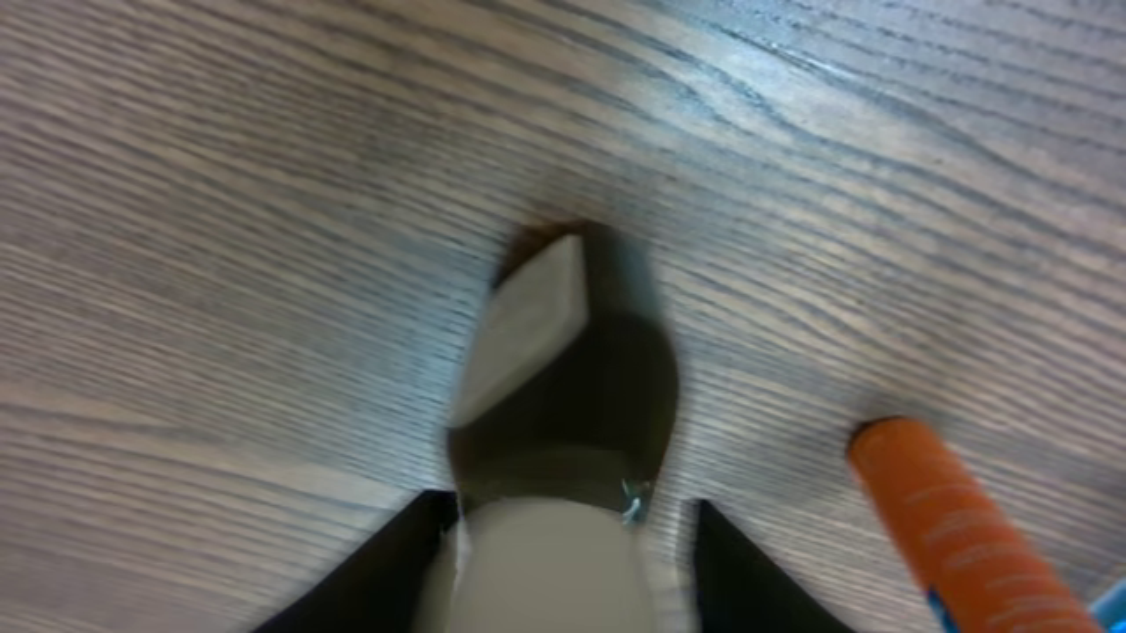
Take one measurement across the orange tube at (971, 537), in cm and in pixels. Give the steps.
Physical size: about 2.7 cm
Opposite edges: (918, 582), (1002, 512)
Size in the image = sqrt((1002 - 918)^2 + (582 - 512)^2) = 109 px
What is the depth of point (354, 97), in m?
0.143
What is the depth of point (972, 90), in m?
0.135
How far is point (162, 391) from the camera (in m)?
0.186
